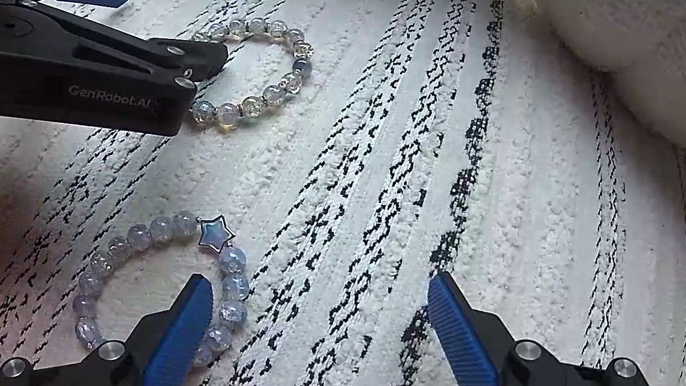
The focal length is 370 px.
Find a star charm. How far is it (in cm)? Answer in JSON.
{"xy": [216, 234], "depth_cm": 13.5}
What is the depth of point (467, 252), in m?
0.14
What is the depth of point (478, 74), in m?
0.20
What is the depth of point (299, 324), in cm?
12.8
